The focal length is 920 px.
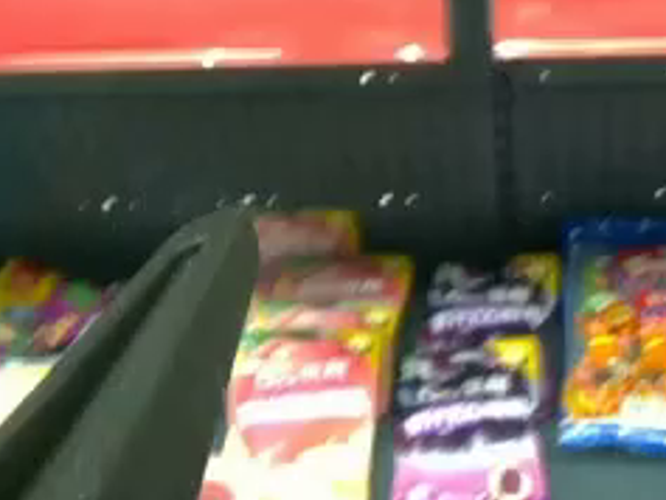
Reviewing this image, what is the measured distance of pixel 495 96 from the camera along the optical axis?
2.311 feet

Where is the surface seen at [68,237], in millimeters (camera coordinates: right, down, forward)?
(-218, -9, 860)

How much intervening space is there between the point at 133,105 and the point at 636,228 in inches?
16.27

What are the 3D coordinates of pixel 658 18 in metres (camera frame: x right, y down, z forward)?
(0.122, -0.088, 0.328)

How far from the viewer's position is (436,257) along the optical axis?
810 mm

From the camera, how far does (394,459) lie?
646 mm

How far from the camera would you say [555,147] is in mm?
730

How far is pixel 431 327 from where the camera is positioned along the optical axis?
2.400 feet

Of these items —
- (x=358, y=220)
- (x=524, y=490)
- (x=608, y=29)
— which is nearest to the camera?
(x=608, y=29)

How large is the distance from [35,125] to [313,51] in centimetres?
47.5

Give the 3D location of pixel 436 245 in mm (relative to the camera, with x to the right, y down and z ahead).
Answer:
(95, -2, 813)

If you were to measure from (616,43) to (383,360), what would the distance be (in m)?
0.40

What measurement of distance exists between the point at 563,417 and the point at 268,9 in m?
0.39

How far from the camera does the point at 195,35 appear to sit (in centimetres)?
37.3

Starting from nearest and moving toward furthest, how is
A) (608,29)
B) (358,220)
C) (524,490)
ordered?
(608,29)
(524,490)
(358,220)

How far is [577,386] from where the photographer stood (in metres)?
0.64

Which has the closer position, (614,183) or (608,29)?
(608,29)

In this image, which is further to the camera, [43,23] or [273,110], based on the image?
[273,110]

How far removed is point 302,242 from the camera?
0.83 meters

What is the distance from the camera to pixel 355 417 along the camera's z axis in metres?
0.66

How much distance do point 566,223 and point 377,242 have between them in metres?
0.17

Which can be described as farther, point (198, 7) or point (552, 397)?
point (552, 397)

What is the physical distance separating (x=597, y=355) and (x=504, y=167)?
0.18 meters
